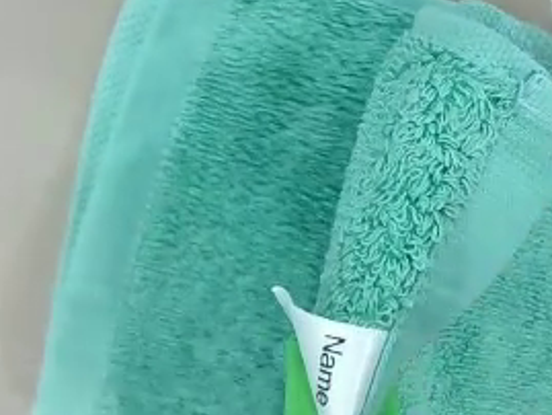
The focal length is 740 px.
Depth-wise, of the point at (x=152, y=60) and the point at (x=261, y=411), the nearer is the point at (x=152, y=60).
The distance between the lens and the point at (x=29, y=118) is 0.208 m.
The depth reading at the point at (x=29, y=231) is 0.218 m.
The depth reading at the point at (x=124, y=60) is 0.193 m.
